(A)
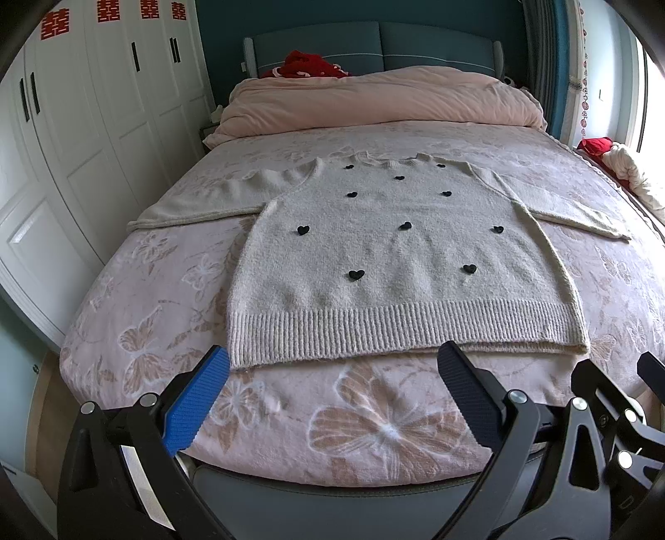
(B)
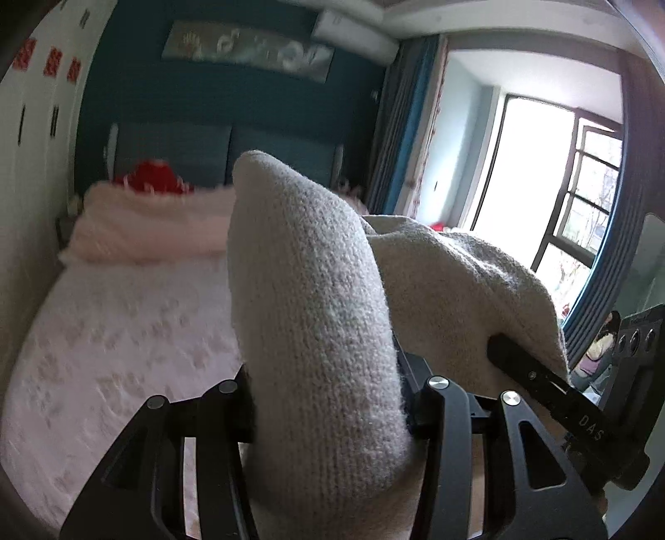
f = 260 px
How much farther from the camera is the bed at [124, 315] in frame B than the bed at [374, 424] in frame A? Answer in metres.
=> 0.379m.
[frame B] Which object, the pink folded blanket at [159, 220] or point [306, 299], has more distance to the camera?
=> The pink folded blanket at [159, 220].
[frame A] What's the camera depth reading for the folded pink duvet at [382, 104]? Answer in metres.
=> Approximately 0.921m.
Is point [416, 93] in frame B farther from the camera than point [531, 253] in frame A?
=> Yep.
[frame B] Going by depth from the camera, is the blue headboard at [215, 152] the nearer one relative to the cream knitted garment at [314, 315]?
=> Nope.
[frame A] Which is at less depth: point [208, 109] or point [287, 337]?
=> Point [287, 337].
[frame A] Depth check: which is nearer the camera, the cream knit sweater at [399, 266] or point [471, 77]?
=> The cream knit sweater at [399, 266].
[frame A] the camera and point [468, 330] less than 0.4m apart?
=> Yep.
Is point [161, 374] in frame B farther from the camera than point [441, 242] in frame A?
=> Yep.
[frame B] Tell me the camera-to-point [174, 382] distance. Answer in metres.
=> Approximately 0.474m.
